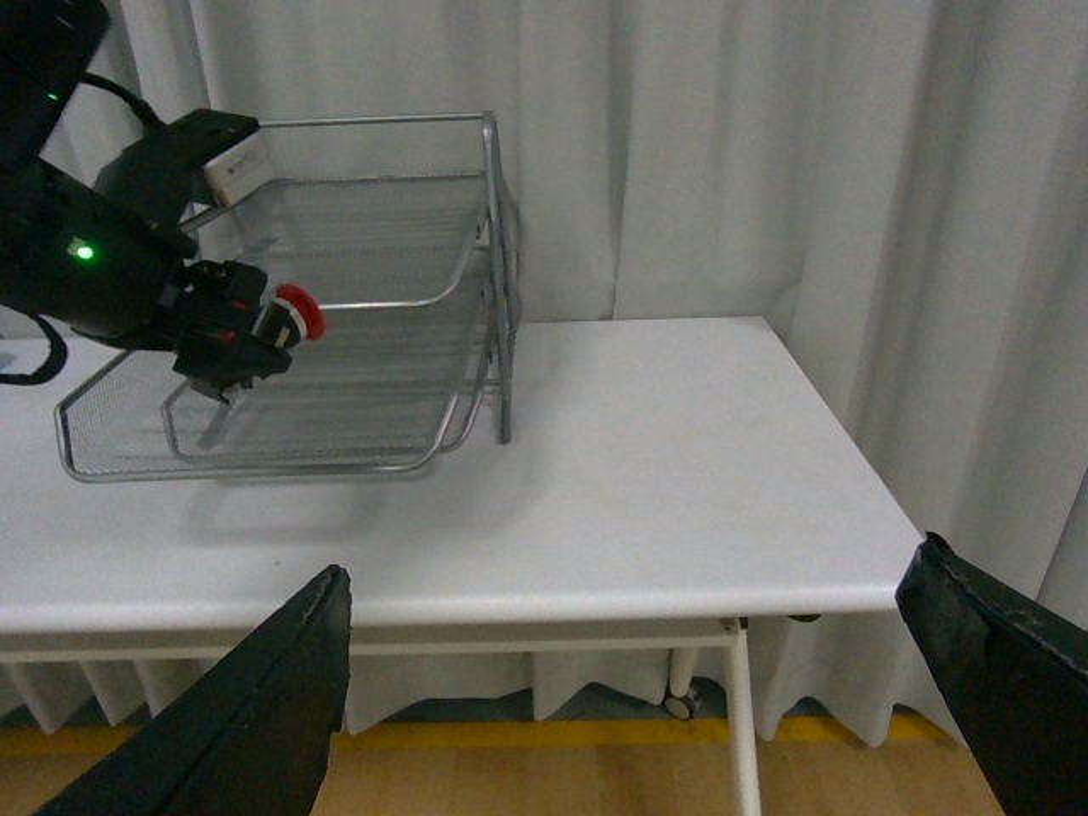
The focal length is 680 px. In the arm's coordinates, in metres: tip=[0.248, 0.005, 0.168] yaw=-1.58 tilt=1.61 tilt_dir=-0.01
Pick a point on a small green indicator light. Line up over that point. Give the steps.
Small green indicator light: at (82, 255)
Spot straight below the gripper: below the picture
Gap right in the picture ≈ -0.206 m
Gap up in the picture ≈ 0.204 m
Picture right, in the arm's axes = (cos(yaw), sin(yaw)) = (cos(-1.58), sin(-1.58)) = (-0.009, -1.000)
Picture up, in the arm's axes = (-sin(yaw), cos(yaw)) = (1.000, -0.009)
Move = gap right × picture right + gap up × picture up = -0.206 × (-0.009, -1.000) + 0.204 × (1.000, -0.009) = (0.206, 0.204) m
Goal = tip + move = (0.248, 0.005) + (0.206, 0.204) = (0.454, 0.209) m
Distance to move = √(0.206² + 0.204²) = 0.290 m
Lined up to begin with (within 0.02 m)? 0.290 ≥ 0.02, so no
